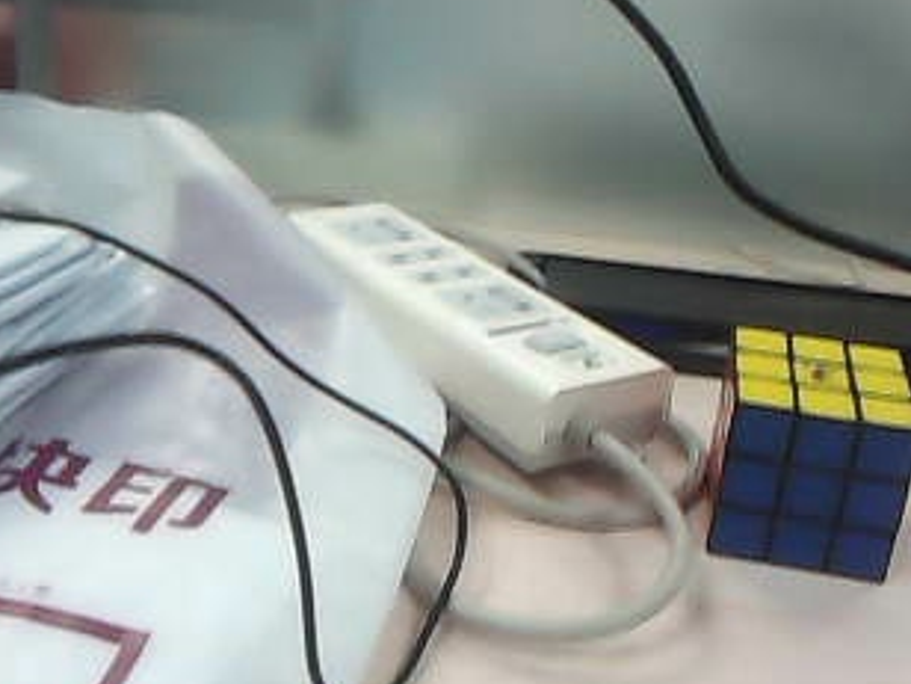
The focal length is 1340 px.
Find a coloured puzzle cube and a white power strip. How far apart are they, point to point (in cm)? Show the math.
Coloured puzzle cube: at (817, 427), depth ≈ 41.4 cm
White power strip: at (522, 368), depth ≈ 45.4 cm
Gap across the image ≈ 9.1 cm
Depth gap = 45.4 - 41.4 = 4.0 cm
Straight-line distance = √(gap across the image² + depth gap²) = √(9.1² + 4.0²) = 9.9 cm
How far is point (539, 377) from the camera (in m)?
0.449
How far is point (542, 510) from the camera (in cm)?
44.8
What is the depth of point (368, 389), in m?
0.428
